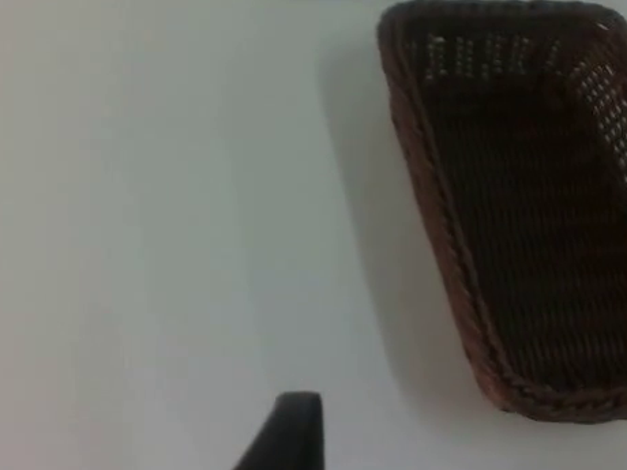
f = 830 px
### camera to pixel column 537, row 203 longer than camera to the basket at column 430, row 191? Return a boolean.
true

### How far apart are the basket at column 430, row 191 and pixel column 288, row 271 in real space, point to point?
roughly 10.1 centimeters

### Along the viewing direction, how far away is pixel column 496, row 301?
I'd estimate 51.6 centimeters.

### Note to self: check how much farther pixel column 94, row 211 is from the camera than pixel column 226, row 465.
Just about 7.1 centimeters.

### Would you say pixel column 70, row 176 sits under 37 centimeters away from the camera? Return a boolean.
false

